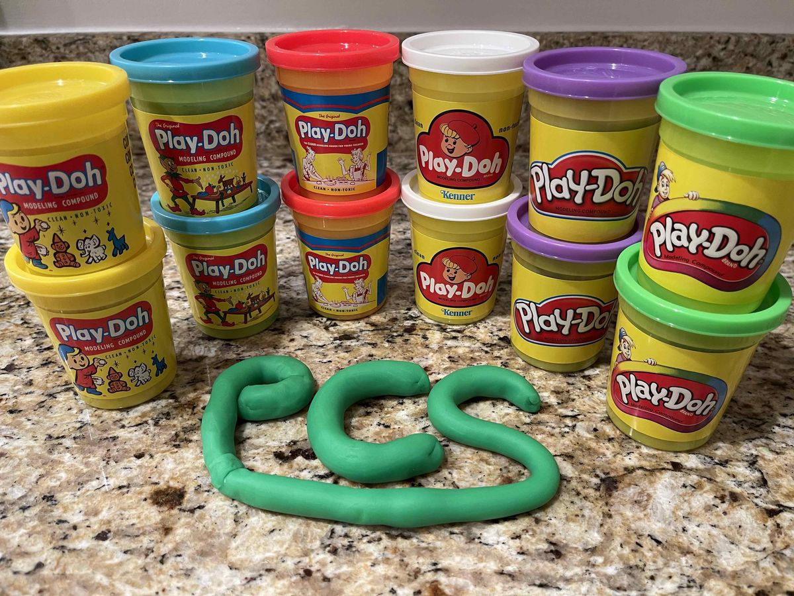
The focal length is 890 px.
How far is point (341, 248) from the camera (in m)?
0.447
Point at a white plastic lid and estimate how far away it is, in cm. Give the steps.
Location: (468, 51)
Edge pixels: (402, 53), (536, 50)
Span in pixels = sqrt((536 - 402)**2 + (53 - 50)**2) = 134 px
Physical span ~ 6.4 cm
Depth = focal length * physical span / span in pixels = 890 * 6.4 / 134 = 42.5 cm
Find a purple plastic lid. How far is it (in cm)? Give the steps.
Location: (600, 71)
Edge pixels: (524, 73), (686, 68)
Span in pixels = sqrt((686 - 524)**2 + (73 - 68)**2) = 162 px
Physical span ~ 7.1 cm
Depth = focal length * physical span / span in pixels = 890 * 7.1 / 162 = 39.0 cm
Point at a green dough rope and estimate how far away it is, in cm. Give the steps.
Location: (373, 505)
Edge pixels: (202, 432), (554, 464)
Span in pixels = sqrt((554 - 202)**2 + (464 - 432)**2) = 353 px
Physical span ~ 14.3 cm
Depth = focal length * physical span / span in pixels = 890 * 14.3 / 353 = 36.1 cm
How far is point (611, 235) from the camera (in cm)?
39.5
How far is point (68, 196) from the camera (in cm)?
34.8
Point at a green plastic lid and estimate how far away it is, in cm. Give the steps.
Location: (697, 317)
Edge pixels: (615, 285), (781, 322)
Span in pixels = sqrt((781 - 615)**2 + (322 - 285)**2) = 170 px
Physical span ~ 6.6 cm
Depth = focal length * physical span / span in pixels = 890 * 6.6 / 170 = 34.6 cm
